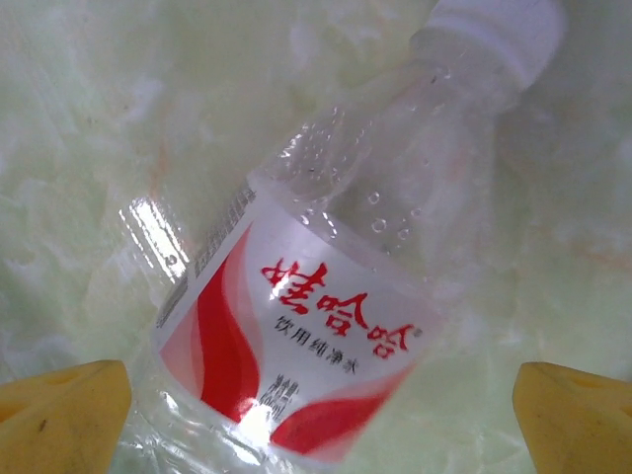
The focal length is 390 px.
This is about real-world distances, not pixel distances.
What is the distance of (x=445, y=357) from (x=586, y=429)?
0.079 meters

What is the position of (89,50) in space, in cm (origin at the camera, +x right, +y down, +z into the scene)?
(-7.7, -6.3, 13.1)

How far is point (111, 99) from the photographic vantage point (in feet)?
0.439

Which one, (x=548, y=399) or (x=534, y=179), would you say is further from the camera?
(x=534, y=179)

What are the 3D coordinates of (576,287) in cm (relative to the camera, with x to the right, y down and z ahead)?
(10.0, 2.0, 14.8)

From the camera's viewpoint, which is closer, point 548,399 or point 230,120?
point 548,399

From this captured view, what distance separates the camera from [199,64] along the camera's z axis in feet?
0.435

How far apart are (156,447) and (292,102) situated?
0.474ft

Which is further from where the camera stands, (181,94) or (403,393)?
(403,393)

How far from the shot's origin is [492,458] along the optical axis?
0.522ft

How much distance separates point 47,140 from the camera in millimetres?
136

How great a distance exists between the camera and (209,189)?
0.457 feet

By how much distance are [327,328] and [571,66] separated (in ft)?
0.423

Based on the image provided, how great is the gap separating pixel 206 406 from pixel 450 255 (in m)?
0.099

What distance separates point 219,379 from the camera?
8.6 centimetres

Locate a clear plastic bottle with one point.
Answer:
(326, 296)

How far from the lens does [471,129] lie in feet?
0.445

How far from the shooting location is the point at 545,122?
13.8 centimetres
